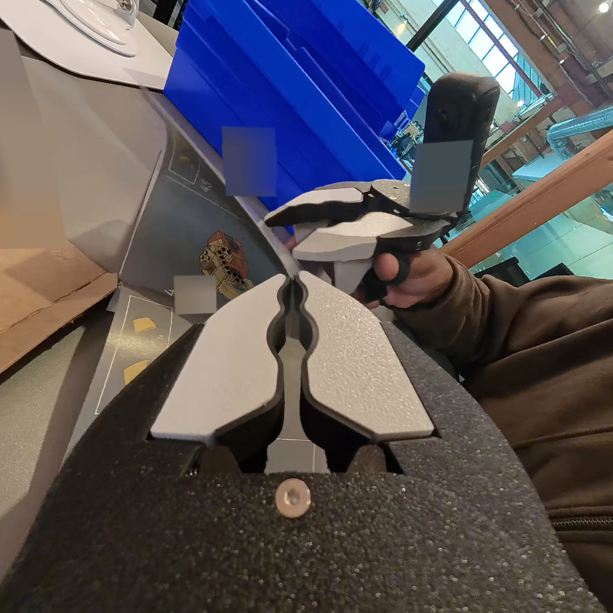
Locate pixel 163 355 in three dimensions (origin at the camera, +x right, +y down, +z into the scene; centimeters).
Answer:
(-4.1, 1.4, 8.2)

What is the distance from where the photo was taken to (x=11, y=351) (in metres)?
0.112

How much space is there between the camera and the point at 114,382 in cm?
11.6

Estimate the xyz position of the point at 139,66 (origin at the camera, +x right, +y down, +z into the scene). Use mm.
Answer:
(-191, -273, 318)

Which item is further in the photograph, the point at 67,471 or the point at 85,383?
the point at 85,383

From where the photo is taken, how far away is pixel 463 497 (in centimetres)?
5.5

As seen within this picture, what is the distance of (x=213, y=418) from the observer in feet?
0.219

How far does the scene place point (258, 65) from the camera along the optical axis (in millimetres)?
278

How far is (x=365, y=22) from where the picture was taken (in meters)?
0.405

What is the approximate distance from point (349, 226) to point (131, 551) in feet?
0.624

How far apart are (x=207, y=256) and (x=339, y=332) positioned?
165 mm

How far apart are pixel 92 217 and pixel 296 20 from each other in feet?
1.530

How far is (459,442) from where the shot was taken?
64 millimetres

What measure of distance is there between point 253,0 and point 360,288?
0.376 meters

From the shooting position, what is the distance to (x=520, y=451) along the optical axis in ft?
1.010

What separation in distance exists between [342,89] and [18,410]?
53.5 centimetres

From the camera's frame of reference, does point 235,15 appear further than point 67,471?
Yes

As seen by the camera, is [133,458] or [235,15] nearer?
[133,458]

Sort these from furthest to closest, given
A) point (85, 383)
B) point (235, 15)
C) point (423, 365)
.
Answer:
point (235, 15)
point (85, 383)
point (423, 365)

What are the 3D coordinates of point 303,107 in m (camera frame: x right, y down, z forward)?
(-0.003, -0.197, 0.284)

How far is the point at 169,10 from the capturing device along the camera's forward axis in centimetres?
174.7

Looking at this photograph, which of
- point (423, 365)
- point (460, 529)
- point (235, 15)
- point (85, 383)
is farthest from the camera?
point (235, 15)

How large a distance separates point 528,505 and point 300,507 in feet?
0.133
